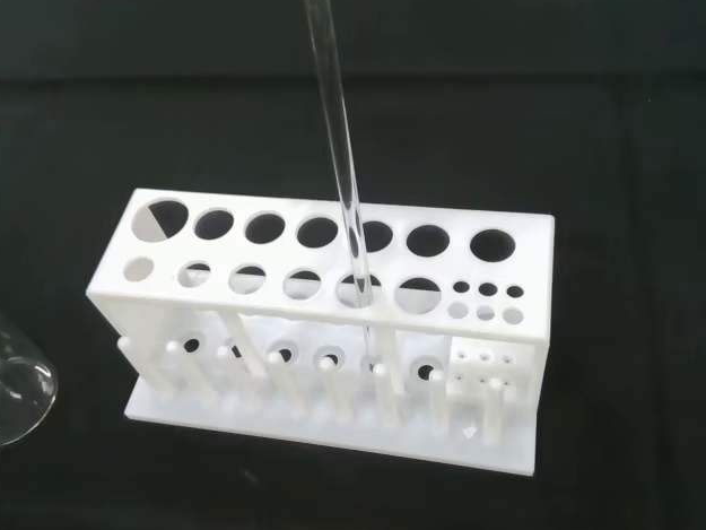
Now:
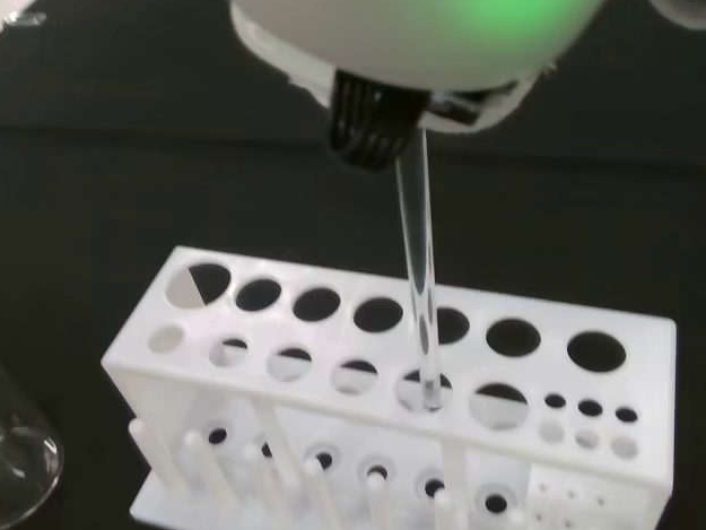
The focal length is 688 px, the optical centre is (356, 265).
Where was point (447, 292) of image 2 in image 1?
[373, 208]
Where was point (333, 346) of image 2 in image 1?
[282, 262]
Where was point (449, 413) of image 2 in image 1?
[379, 304]
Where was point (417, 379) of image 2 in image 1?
[352, 281]
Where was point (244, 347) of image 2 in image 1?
[207, 269]
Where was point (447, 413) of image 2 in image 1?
[378, 305]
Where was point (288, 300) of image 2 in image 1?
[240, 226]
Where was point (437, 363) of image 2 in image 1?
[367, 266]
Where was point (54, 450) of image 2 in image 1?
[48, 374]
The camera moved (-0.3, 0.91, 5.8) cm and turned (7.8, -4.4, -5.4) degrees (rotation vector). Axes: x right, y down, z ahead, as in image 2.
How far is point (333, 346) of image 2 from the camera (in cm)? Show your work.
Same point in image 1: (282, 262)
Lens distortion: small
Corrected for the turn = (282, 262) rotated by (-7.8, 4.4, 5.4) degrees = (331, 351)
Disparity in y = 351 − 346 = 5 px, too small to triangulate
Estimated depth ≈ 28.5 cm
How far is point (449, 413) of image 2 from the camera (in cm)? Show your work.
Same point in image 1: (379, 304)
Lens distortion: small
Corrected for the turn = (379, 304) rotated by (-7.8, 4.4, 5.4) degrees = (425, 404)
Disparity in x = 425 − 449 = -24 px
Pixels from centre = 425 − 356 = 69 px
Depth = (focal length × move right − pixels from centre × move ahead) / disparity = (688 × (-0.3) − 69 × 5.8) / (-24) = (-206.4 − 400.2) / (-24) = -606.6 / (-24) = 25.3 cm
